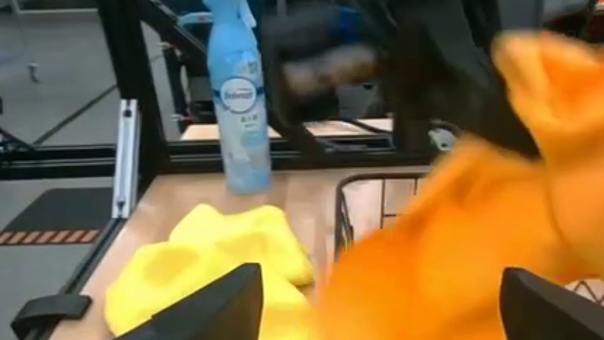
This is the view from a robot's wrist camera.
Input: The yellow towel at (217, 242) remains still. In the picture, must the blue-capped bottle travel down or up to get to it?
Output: down
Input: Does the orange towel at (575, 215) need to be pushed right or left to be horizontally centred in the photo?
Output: left
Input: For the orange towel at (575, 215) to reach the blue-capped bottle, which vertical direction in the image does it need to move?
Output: up
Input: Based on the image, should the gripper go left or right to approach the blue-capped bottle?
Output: left
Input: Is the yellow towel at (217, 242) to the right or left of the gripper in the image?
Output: left
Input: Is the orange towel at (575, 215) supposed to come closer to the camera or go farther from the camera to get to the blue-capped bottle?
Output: farther
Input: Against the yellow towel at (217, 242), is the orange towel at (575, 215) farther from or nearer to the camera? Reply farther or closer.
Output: closer
